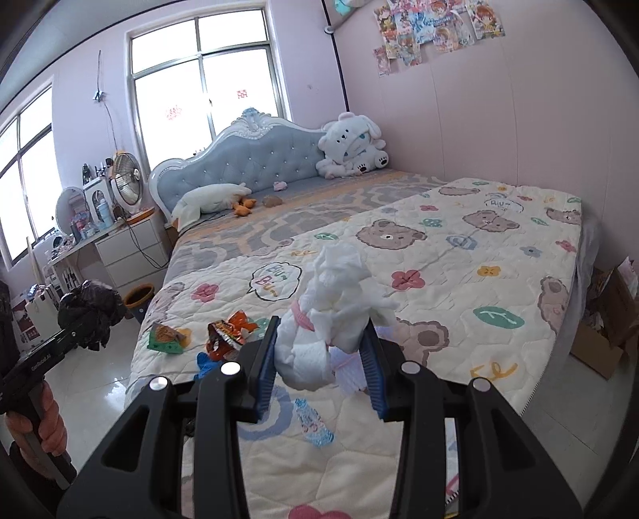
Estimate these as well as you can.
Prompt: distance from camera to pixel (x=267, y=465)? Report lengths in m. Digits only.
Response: 0.216

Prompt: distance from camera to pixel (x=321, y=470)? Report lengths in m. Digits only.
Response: 0.210

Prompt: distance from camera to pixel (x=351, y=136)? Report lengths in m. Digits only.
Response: 1.916

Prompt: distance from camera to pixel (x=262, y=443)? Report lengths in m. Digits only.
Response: 0.246

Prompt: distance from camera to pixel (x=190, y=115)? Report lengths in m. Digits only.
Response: 1.782

